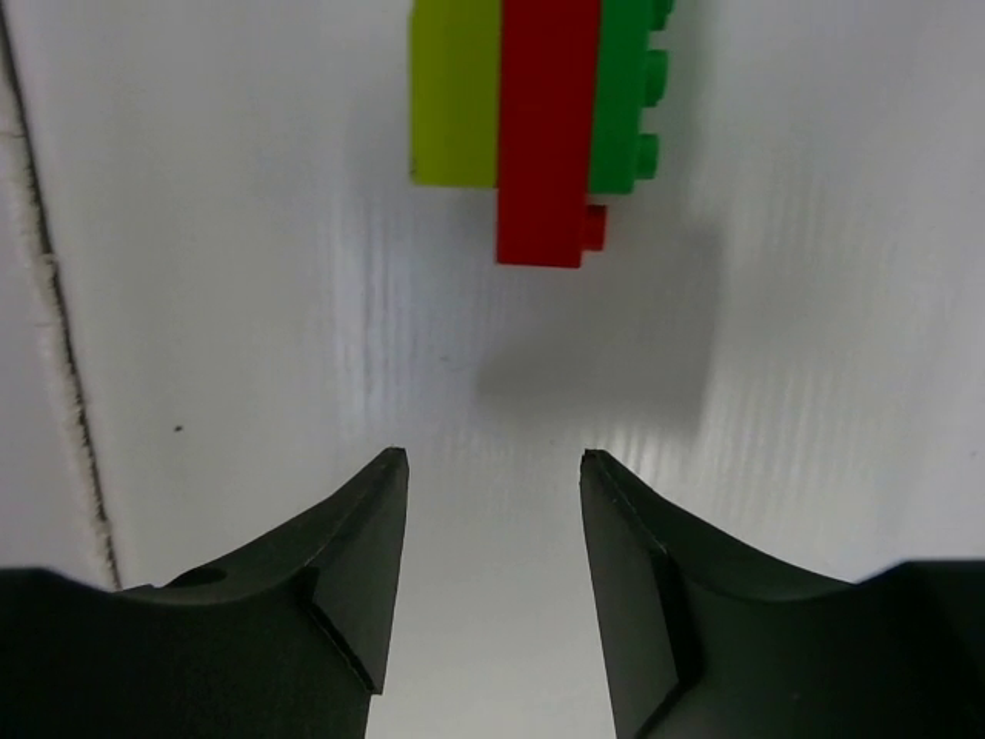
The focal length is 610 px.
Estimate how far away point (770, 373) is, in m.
0.16
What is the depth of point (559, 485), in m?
0.18
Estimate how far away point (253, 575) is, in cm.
7.7
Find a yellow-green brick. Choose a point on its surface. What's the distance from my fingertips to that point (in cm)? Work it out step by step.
Where the fingertips would meet: pixel (492, 465), depth ≈ 14.9 cm
Yellow-green brick: pixel (453, 31), depth ≈ 11.6 cm
Ahead = object depth - fingertip depth = 11.6 - 14.9 = -3.3 cm
Right of the fingertips ≈ -0.7 cm
Down from the fingertips ≈ -8.8 cm
Distance = √(ahead² + right² + down²) = √((-3.3)² + (-0.7)² + (-8.8)²) = 9.4 cm
